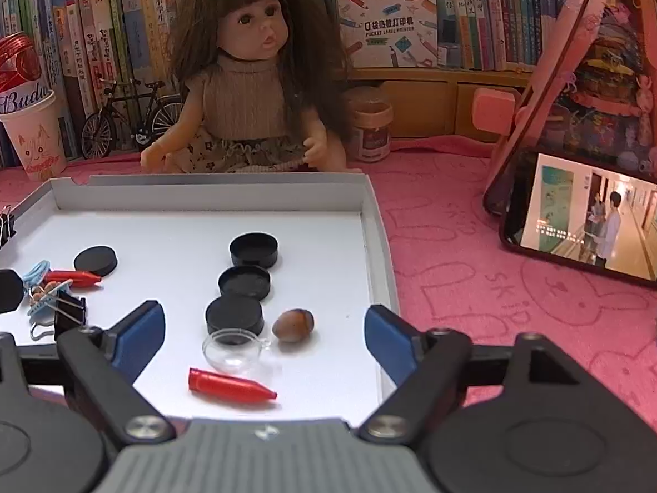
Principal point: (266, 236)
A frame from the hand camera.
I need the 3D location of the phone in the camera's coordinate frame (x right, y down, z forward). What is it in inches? 9.8, 0.5, 9.5
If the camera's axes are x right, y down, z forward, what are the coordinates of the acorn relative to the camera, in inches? 0.6, 2.5, 8.6
